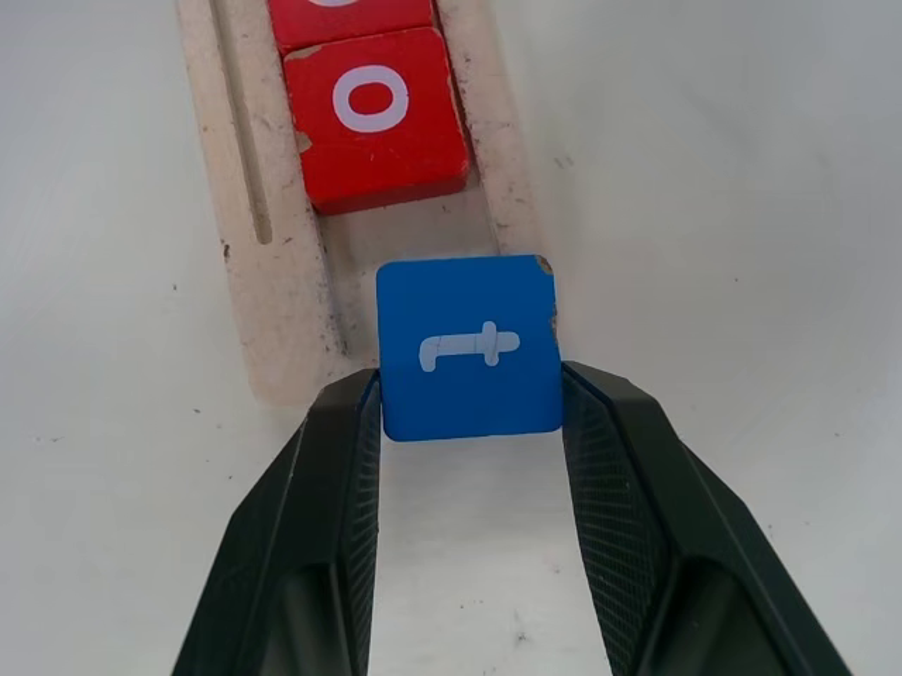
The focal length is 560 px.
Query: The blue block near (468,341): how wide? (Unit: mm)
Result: roughly 30 mm
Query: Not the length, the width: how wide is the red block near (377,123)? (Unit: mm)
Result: roughly 32 mm
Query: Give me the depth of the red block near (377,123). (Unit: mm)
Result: roughly 111 mm
